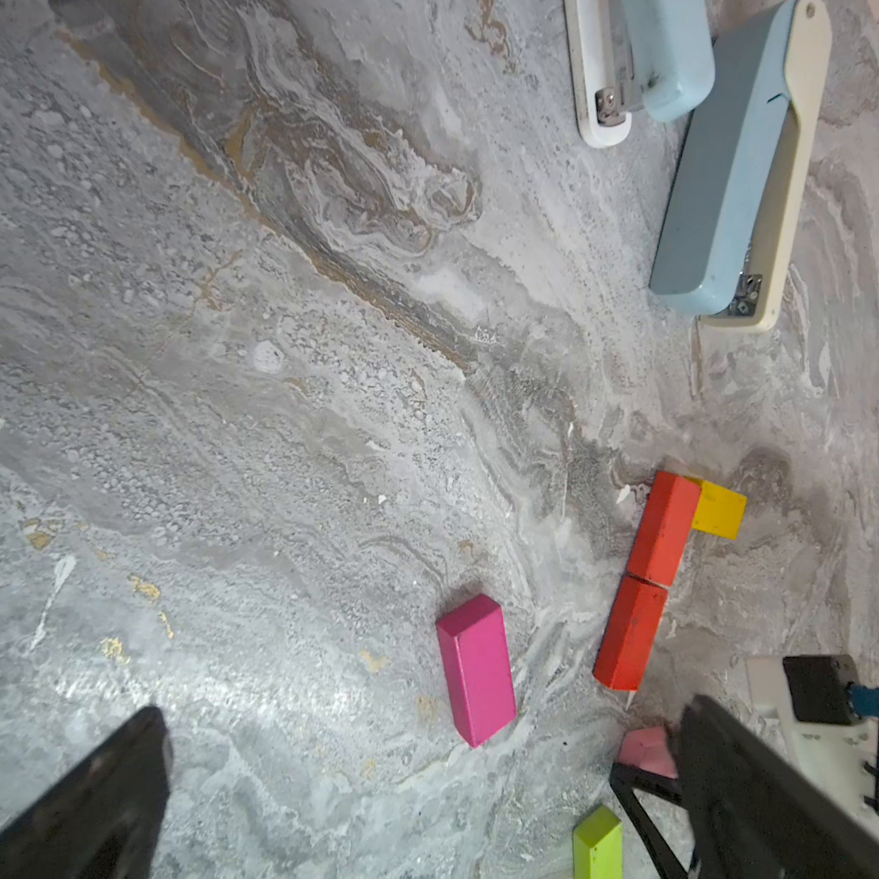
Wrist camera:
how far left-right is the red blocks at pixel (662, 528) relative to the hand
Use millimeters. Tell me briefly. That's 134 millimetres right.
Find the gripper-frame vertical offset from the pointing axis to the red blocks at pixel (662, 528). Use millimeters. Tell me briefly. Go 91 millimetres down.
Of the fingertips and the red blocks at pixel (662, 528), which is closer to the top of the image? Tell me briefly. The red blocks at pixel (662, 528) is nearer the top of the image than the fingertips.
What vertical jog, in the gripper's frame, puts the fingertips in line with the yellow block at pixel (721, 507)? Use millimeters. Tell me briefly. Move 99 millimetres down.
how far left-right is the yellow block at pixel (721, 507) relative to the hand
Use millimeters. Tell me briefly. That's 185 millimetres right.
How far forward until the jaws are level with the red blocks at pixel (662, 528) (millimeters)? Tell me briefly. About 175 millimetres, forward only.
